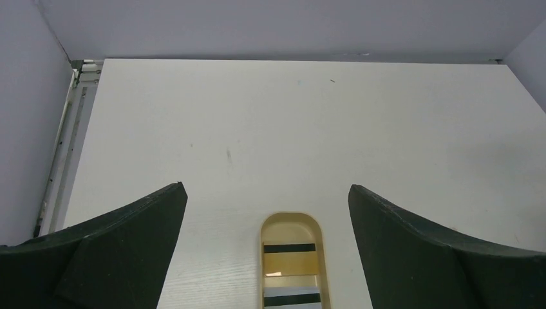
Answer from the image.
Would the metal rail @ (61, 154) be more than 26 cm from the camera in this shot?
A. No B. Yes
B
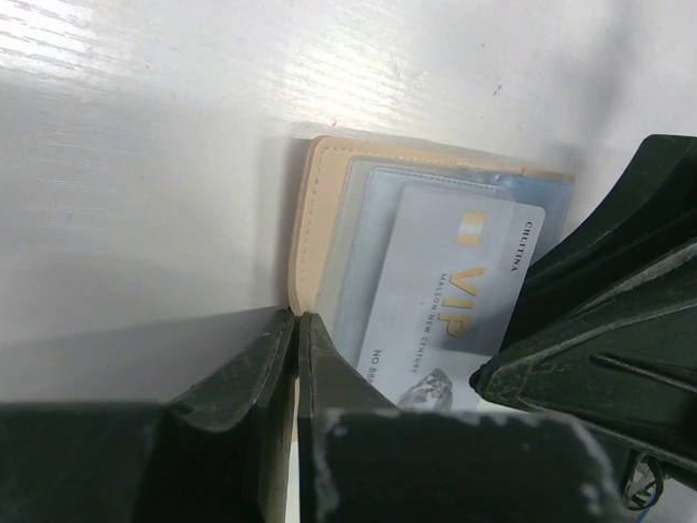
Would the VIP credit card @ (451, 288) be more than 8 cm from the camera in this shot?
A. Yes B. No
A
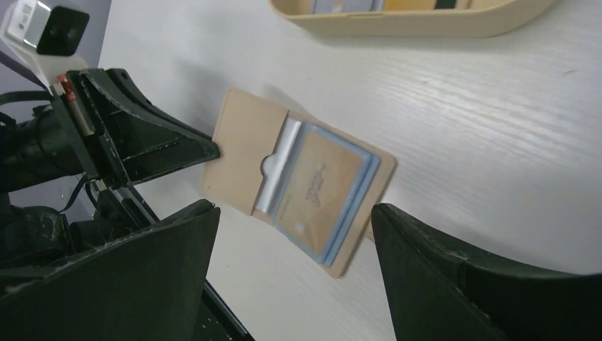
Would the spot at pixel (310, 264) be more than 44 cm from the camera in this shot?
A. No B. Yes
A
